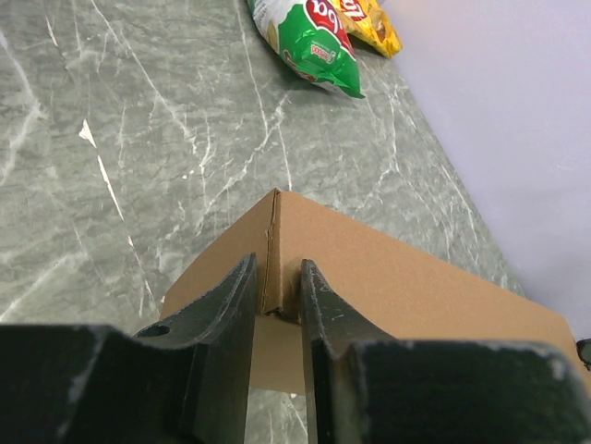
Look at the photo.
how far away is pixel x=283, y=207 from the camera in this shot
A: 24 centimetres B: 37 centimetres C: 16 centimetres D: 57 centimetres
C
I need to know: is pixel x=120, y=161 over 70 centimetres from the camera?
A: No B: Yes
A
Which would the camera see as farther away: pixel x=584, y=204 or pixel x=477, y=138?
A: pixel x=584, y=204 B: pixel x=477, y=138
B
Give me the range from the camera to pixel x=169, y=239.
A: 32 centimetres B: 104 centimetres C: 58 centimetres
A
